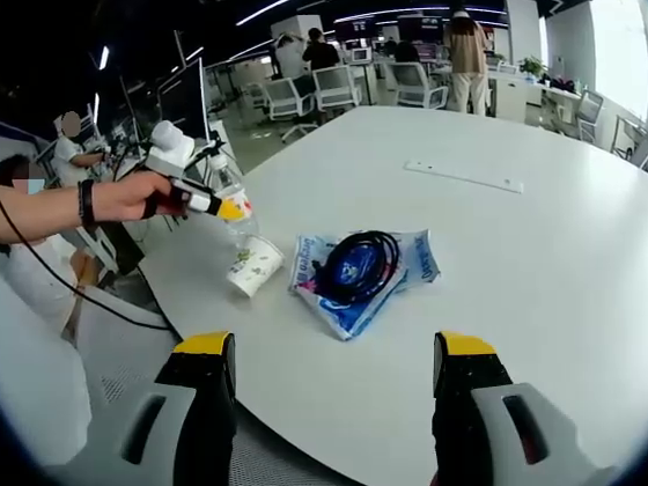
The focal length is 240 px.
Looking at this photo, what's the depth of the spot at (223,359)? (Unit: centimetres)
The depth is 8.3 centimetres.
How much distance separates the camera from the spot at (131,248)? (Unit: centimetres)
144.7 centimetres, roughly.
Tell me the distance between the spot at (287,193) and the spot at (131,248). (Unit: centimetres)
Estimated: 165.6 centimetres.
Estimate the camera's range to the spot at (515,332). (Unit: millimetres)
About 219 millimetres from the camera.
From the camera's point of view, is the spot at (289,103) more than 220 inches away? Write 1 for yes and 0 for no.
0
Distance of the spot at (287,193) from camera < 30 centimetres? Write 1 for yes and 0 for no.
0
